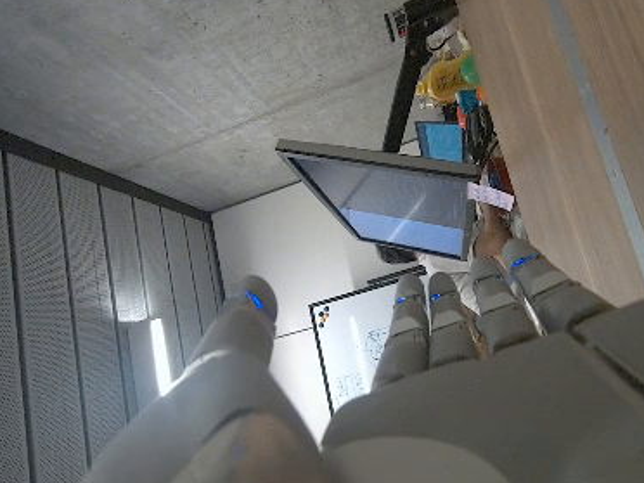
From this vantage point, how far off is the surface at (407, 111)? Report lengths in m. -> Around 0.925 meters.
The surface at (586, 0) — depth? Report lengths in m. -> Around 0.220 meters.
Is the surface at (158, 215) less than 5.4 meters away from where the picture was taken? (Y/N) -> Y.
